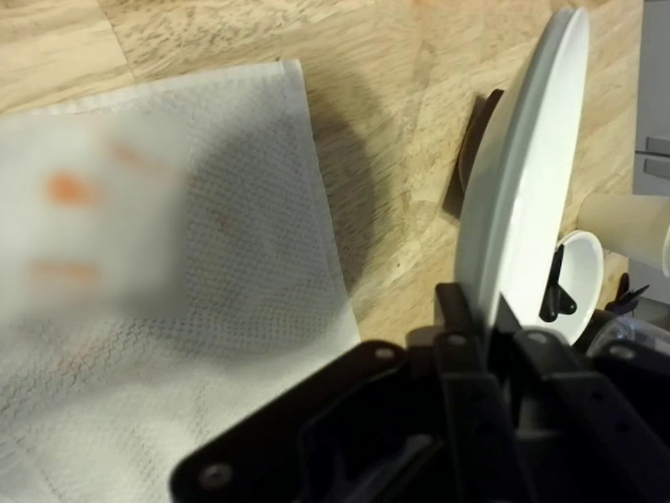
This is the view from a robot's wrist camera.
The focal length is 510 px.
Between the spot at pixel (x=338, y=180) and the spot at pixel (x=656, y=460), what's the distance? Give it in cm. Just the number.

27.5

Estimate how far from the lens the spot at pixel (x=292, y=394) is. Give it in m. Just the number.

0.106

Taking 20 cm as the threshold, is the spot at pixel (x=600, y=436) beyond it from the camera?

No.

